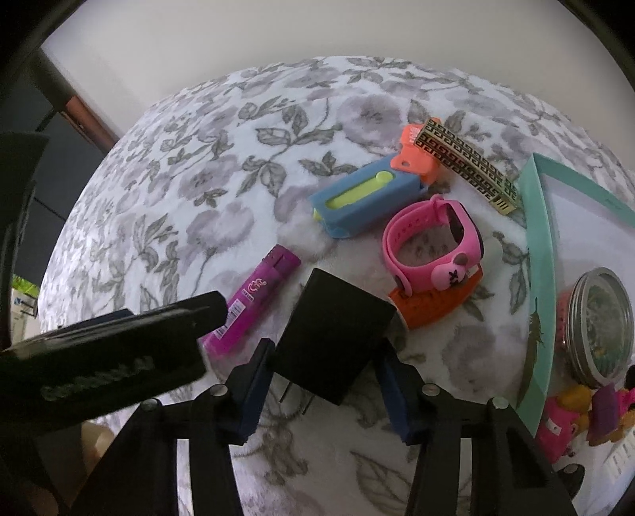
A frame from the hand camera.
Query: Depth to the black charger at column 329, row 333, please.
Result: It's roughly 106mm from the lens.
Query: Please determine how far apart the purple lighter at column 254, row 301 and the floral blanket at column 246, row 167 are.
Result: 132mm
Query: How far back from the lens is the purple lighter at column 254, row 301?
Result: Its depth is about 136mm.
Query: Estimate the distance between the camera and the spot at pixel column 242, row 120.
Result: I'd estimate 234mm.
Query: Measure the black charger at column 329, row 333 to the pink watch at column 432, row 246, straight line.
Result: Approximately 81mm.
Query: Can you see whether the floral blanket at column 246, row 167 or the spot at pixel column 238, row 285 is farther from the camera?
Result: The floral blanket at column 246, row 167 is farther.
Query: Is the spot at pixel column 163, row 247 further back in the scene than the pink watch at column 432, row 246? Answer yes or no.
Result: yes
